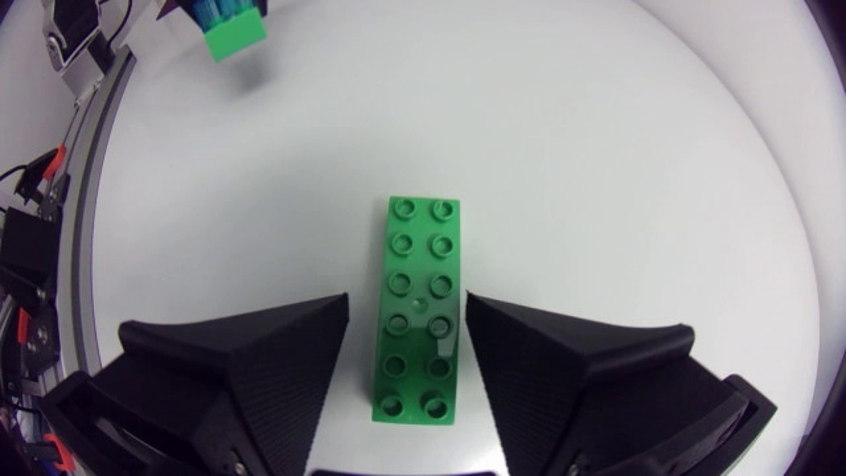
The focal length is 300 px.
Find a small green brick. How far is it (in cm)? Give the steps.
Pixel: (421, 263)
Edges: (380, 308), (459, 313)
Size in the image = √((459 - 380)² + (313 - 308)²) = 79 px
Real size ≈ 3.1 cm
Depth = focal length × real size / size in the image = 300 × 3.1 / 79 = 11.8 cm
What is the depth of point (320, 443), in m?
0.105
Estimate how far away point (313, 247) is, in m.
0.143
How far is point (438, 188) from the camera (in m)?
0.157
